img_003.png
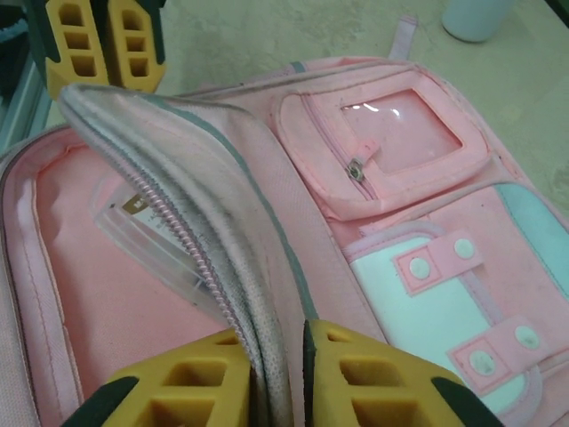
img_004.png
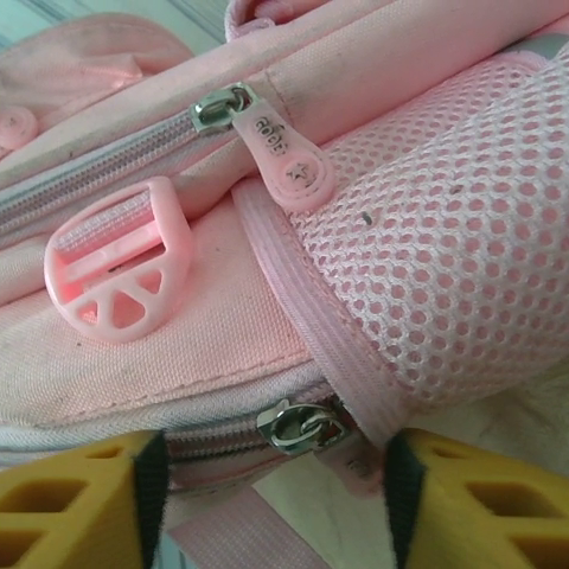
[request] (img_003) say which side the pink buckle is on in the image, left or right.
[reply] Right
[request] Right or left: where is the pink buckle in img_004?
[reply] Left
